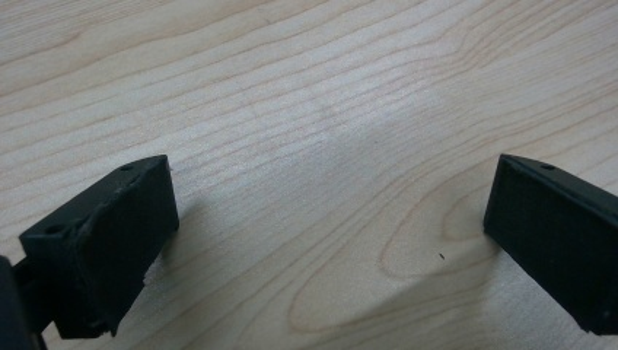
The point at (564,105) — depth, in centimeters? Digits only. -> 11.2
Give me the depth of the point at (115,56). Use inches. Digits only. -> 4.6
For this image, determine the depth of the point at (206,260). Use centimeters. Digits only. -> 8.9
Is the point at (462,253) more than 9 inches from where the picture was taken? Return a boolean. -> false
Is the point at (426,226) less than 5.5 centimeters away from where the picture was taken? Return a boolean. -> false
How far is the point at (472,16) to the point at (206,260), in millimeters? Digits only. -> 136
